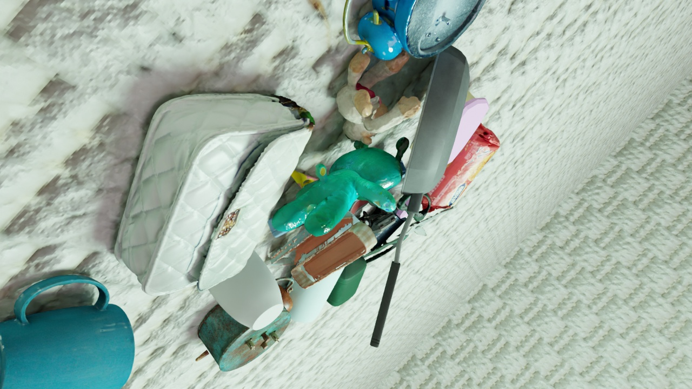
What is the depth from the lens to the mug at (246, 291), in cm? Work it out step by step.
Edge pixels: (234, 275), (272, 321)
Real size across the line of sight ≈ 7.3 cm
Size in pixels = √((272 − 234)² + (321 − 275)²) = 60 px
Focal length ≈ 500 px
Depth = focal length × real size / size in pixels = 500 × 7.3 / 60 = 60.8 cm
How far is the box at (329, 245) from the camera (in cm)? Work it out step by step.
Edge pixels: (290, 273), (371, 228)
Real size across the line of sight ≈ 11.5 cm
Size in pixels = √((371 − 290)² + (273 − 228)²) = 93 px
Depth = focal length × real size / size in pixels = 500 × 11.5 / 93 = 61.8 cm
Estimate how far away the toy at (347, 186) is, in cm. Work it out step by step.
Edge pixels: (269, 219), (403, 175)
Real size across the line of sight ≈ 15.0 cm
Size in pixels = √((403 − 269)² + (219 − 175)²) = 141 px
Depth = focal length × real size / size in pixels = 500 × 15.0 / 141 = 53.2 cm
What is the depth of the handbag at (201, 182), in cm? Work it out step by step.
Edge pixels: (247, 93), (153, 295)
Real size across the line of sight ≈ 19.9 cm
Size in pixels = √((247 − 153)² + (295 − 93)²) = 223 px
Depth = focal length × real size / size in pixels = 500 × 19.9 / 223 = 44.6 cm
